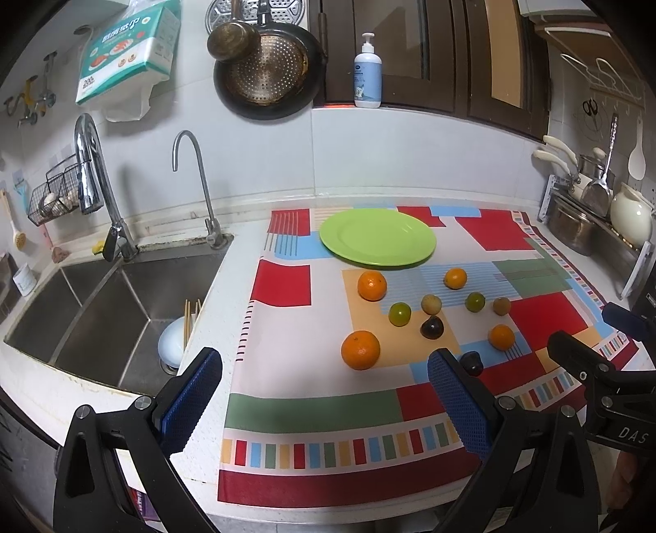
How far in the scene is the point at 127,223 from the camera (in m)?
0.539

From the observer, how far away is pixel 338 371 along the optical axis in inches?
10.04

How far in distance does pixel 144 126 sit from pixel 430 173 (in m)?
0.702

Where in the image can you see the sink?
(103, 312)

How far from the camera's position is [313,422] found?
0.687ft

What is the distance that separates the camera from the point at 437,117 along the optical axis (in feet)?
1.455

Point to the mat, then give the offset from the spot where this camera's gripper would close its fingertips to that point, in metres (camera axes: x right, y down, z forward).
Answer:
[312, 414], offset (-0.012, 0.096, 0.085)

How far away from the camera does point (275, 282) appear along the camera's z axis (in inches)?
14.50

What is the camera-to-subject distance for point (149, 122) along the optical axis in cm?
39.6

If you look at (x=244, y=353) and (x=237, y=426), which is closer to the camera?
(x=237, y=426)

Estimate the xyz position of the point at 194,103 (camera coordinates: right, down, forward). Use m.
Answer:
(-0.284, -0.379, 0.394)

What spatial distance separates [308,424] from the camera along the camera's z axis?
20.7cm

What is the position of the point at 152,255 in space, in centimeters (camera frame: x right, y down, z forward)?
(-41.4, -5.6, 50.2)

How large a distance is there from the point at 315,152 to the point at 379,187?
16.9 centimetres

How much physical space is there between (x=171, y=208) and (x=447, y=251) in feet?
2.127

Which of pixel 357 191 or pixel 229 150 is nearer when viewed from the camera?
pixel 229 150

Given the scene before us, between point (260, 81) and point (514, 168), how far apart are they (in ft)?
2.203

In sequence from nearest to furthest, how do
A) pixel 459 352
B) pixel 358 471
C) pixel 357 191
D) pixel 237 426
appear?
pixel 358 471, pixel 237 426, pixel 459 352, pixel 357 191

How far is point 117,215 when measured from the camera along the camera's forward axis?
440 mm
